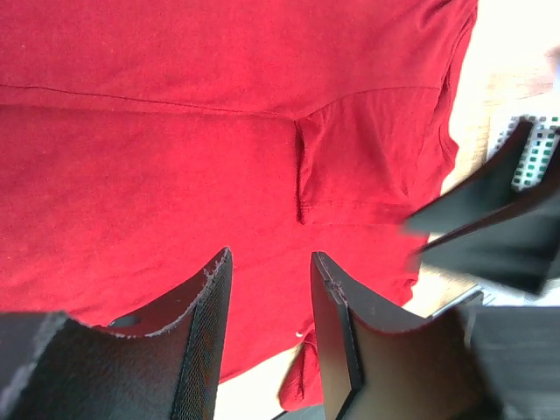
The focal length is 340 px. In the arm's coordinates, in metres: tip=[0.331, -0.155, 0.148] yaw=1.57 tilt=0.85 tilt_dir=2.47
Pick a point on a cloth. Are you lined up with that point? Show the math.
Cloth: pixel (173, 130)
Spot straight below the gripper: (171, 200)
Gap right in the image ~ 0.004 m
Gap up in the image ~ 0.050 m
Image right, in the arm's axes = (cos(yaw), sin(yaw)) = (cos(1.57), sin(1.57)) = (0.001, 1.000)
Image up, in the arm's axes = (-sin(yaw), cos(yaw)) = (-1.000, 0.001)
Move = gap right * image right + gap up * image up = 0.004 * (0.001, 1.000) + 0.050 * (-1.000, 0.001) = (-0.050, 0.004) m
Goal = tip + move = (0.331, -0.155) + (-0.050, 0.004) = (0.281, -0.151) m
Distance to move = sqrt((-0.050)**2 + 0.004**2) = 0.050 m
Lined up (within 0.02 m)? 0.050 >= 0.02, so no
